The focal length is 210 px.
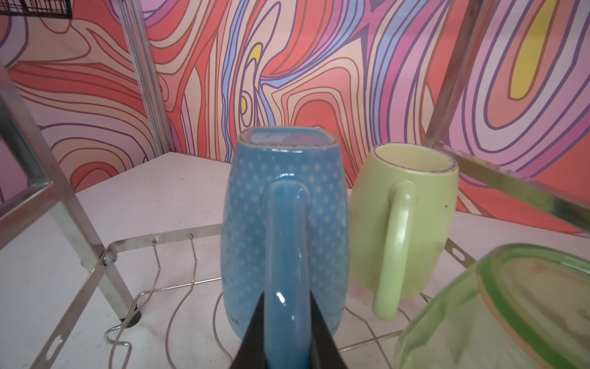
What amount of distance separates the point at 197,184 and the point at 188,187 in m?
0.02

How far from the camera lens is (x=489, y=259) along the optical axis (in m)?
0.09

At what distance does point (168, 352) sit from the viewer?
0.19m

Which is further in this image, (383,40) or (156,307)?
(383,40)

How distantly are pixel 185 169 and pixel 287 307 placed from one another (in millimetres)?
496

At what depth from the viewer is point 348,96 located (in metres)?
0.40

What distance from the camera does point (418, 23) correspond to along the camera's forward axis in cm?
32.1

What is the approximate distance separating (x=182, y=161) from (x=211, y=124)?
4.60 inches

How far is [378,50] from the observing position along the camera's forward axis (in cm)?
35.2

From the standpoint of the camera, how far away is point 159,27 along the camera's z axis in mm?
484

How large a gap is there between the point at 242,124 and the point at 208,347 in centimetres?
42.5

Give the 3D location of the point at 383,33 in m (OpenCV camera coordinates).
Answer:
(0.166, -0.234, 0.341)

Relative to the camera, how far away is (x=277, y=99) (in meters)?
0.45

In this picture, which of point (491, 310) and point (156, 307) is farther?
point (156, 307)

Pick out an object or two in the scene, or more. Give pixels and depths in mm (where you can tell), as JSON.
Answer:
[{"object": "inverted blue mug", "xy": [280, 208]}, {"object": "pale-green mug", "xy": [406, 224], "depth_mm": 130}]

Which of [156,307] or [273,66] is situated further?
[273,66]

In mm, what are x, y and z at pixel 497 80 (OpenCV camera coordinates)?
(326, -148, 313)

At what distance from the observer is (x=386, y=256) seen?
131 millimetres
